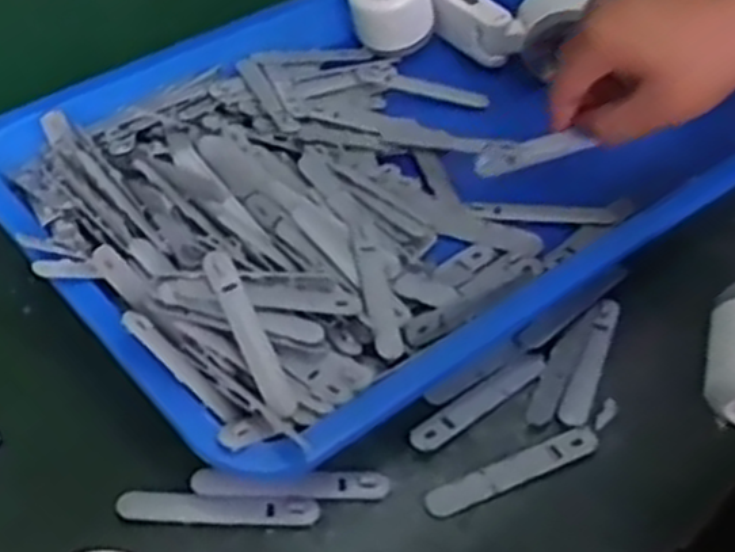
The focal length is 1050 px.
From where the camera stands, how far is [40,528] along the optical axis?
496mm

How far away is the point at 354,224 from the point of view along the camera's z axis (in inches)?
24.09

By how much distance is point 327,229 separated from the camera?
1.984ft

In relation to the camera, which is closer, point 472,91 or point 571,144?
point 571,144

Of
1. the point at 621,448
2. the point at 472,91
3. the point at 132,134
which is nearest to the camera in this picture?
the point at 621,448

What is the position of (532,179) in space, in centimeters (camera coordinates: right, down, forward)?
(10.3, -6.1, 67.4)

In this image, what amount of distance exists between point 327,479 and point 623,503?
0.478ft

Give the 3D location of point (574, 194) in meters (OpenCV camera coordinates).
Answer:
(0.130, -0.052, 0.678)

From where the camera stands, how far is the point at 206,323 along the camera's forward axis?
532mm

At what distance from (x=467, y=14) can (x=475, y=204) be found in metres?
0.19

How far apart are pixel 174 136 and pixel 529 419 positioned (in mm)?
276

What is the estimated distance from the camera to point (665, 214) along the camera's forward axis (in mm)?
663

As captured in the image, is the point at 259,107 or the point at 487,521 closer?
the point at 487,521

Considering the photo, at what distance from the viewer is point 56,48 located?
106.8cm

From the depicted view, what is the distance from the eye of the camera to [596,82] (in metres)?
0.65

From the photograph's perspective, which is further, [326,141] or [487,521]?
[326,141]

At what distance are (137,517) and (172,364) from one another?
0.07 meters

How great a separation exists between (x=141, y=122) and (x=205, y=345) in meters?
0.19

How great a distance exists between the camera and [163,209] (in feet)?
1.93

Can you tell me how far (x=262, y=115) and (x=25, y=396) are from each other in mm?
253

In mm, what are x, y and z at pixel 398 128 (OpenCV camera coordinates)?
(20, -101, 717)

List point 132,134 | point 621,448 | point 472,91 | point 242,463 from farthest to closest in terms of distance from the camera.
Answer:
point 472,91 > point 132,134 > point 621,448 > point 242,463

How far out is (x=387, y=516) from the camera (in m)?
0.51
